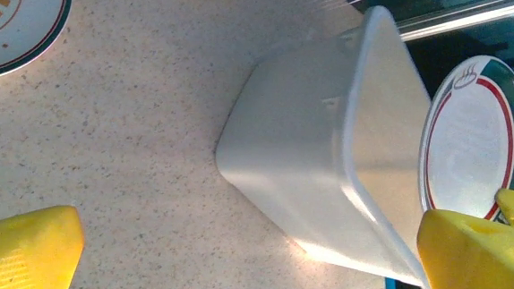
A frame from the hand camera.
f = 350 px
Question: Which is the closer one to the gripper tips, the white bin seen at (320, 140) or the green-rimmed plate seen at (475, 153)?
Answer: The white bin.

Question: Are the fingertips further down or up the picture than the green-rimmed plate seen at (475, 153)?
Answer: Down.

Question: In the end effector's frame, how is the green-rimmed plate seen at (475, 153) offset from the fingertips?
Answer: Right: 218 mm, then down: 124 mm, then forward: 209 mm.

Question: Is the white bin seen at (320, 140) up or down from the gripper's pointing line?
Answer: Down.

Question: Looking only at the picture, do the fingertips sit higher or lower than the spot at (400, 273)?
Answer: Higher.

